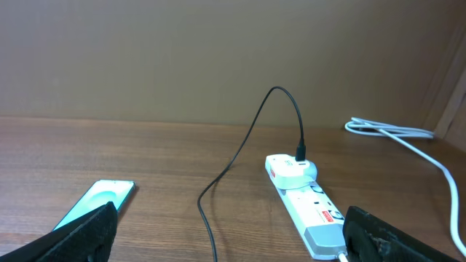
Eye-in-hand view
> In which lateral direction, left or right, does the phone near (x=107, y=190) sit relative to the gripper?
left
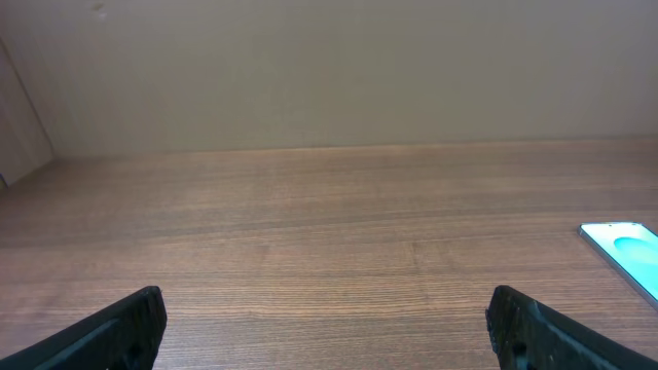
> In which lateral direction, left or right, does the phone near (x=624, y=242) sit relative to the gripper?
right
